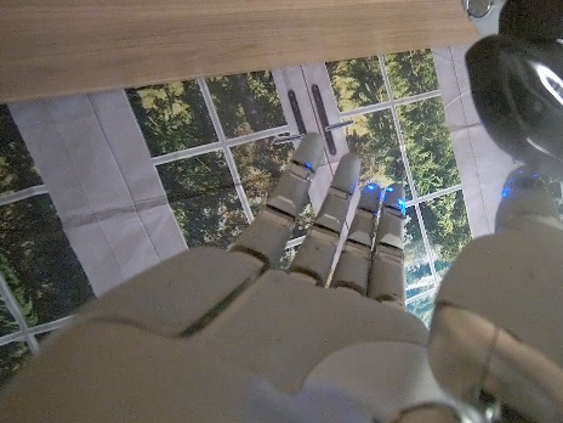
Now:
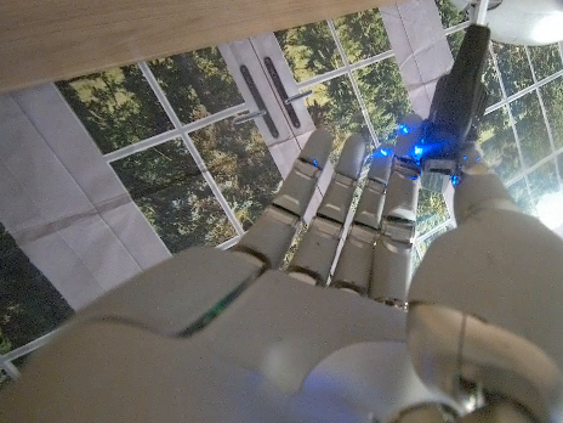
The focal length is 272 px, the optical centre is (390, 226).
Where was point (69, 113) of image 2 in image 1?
[131, 117]
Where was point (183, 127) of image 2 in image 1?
[227, 140]
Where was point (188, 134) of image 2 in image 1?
[230, 148]
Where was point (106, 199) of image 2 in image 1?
[145, 199]
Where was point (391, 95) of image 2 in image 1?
[432, 134]
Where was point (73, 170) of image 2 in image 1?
[123, 168]
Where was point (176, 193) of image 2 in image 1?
[208, 202]
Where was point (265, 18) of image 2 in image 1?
[318, 49]
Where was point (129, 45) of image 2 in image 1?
[192, 63]
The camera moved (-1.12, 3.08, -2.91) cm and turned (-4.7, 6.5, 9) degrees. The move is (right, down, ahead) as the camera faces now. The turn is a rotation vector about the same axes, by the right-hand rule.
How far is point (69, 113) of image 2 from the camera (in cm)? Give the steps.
Same point in image 1: (131, 117)
Lens distortion: small, but non-square pixels can throw off triangulation
Depth by eye ≈ 41.1 cm
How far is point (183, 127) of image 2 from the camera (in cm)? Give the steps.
Same point in image 1: (227, 140)
Lens distortion: small, but non-square pixels can throw off triangulation
Depth by eye ≈ 46.8 cm
